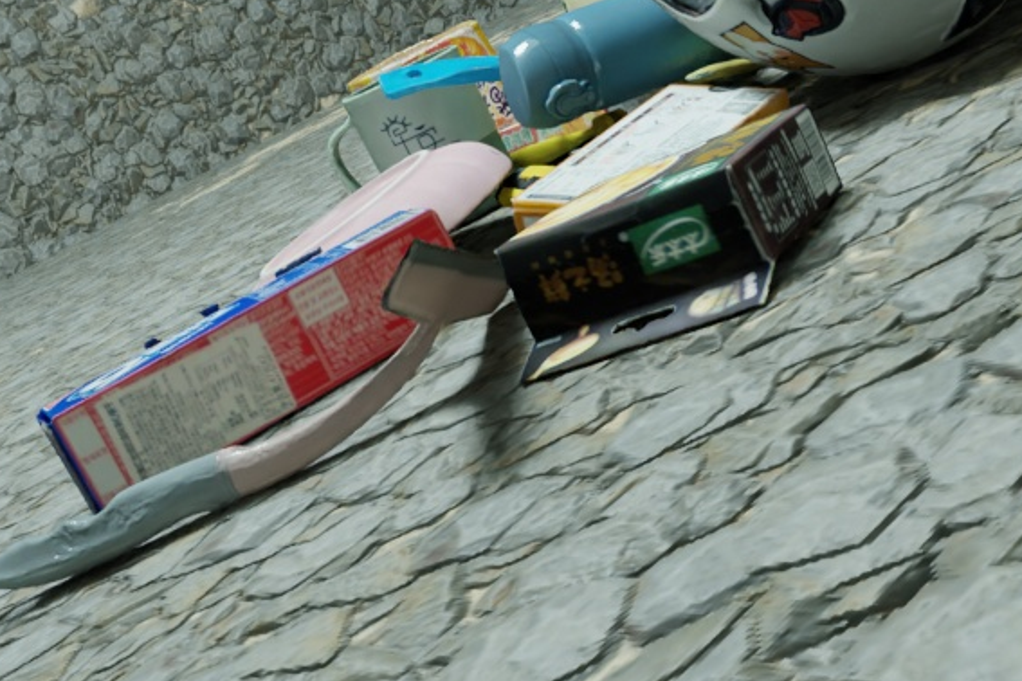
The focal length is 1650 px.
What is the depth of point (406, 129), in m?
1.059
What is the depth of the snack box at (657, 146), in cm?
83.7
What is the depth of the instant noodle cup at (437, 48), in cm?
125.3
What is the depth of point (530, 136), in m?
1.133
